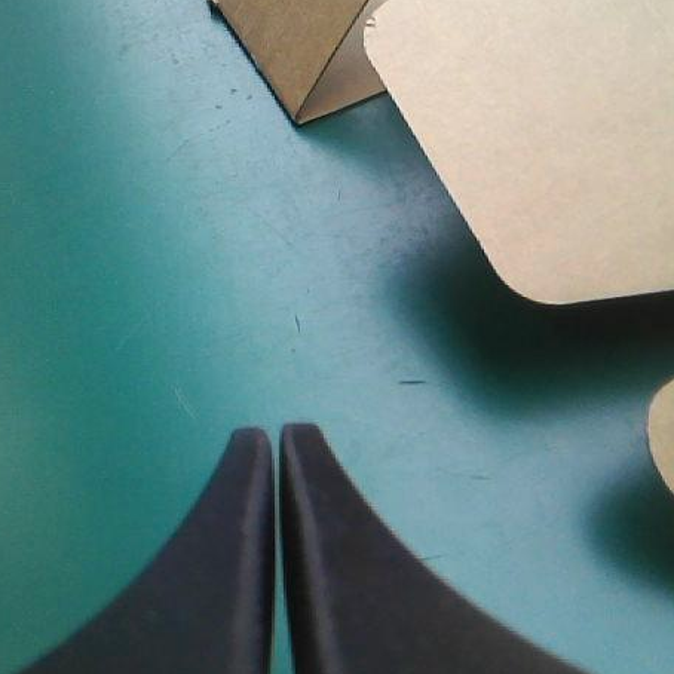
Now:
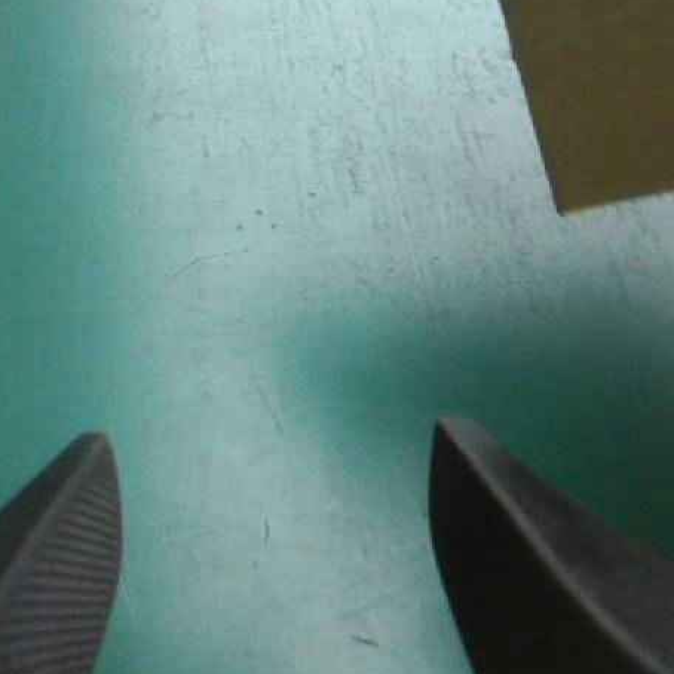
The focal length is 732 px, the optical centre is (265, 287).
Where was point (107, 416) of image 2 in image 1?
[135, 277]
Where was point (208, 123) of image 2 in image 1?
[172, 44]
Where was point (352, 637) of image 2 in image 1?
[398, 382]
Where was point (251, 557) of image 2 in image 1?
[289, 346]
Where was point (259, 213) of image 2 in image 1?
[232, 94]
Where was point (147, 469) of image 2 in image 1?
[179, 306]
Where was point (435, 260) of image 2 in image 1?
hidden
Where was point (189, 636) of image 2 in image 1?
[247, 418]
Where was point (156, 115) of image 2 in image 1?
[125, 52]
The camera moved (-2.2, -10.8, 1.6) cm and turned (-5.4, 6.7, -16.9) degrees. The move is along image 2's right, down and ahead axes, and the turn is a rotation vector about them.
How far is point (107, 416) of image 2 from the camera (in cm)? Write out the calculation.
In image 1: (135, 277)
Lens distortion: small
Without the rotation = (135, 277) rotated by (5.4, -6.7, 16.9) degrees = (63, 156)
Disparity in y = 156 - 416 = -260 px
Pixels from centre = 156 - 287 = -131 px
Depth = (focal length × move down - pixels from centre × move ahead) / disparity = (732 × (-10.8) - (-131) × 1.6) / (-260) = (-7905.6 - (-209.6)) / (-260) = -7696 / (-260) = 29.6 cm
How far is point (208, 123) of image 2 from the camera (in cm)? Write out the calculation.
In image 1: (172, 44)
Lens distortion: small
Without the rotation = (172, 44) rotated by (5.4, -6.7, 16.9) degrees = (169, -70)
Disparity in y = -70 - 123 = -193 px
Pixels from centre = -70 - 287 = -357 px
Depth = (focal length × move down - pixels from centre × move ahead) / disparity = (732 × (-10.8) - (-357) × 1.6) / (-193) = (-7905.6 - (-571.2)) / (-193) = -7334.4 / (-193) = 38.0 cm
